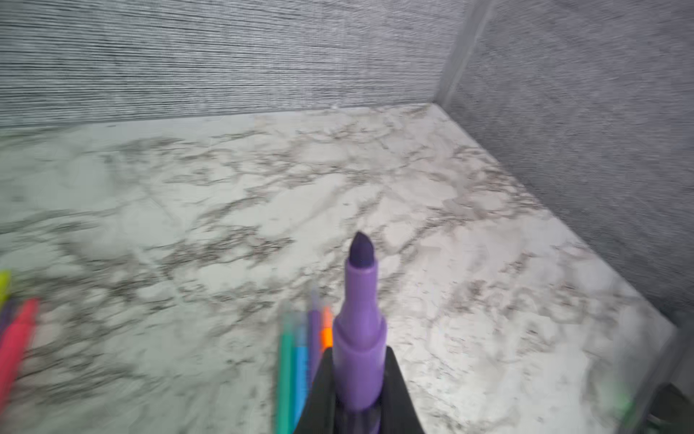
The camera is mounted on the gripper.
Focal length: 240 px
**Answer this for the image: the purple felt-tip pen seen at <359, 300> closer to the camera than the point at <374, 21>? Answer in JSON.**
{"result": true}

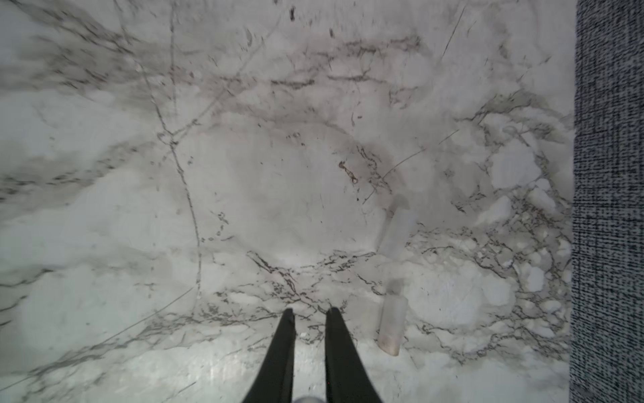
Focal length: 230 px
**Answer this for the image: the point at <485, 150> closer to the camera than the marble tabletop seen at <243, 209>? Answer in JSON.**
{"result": false}

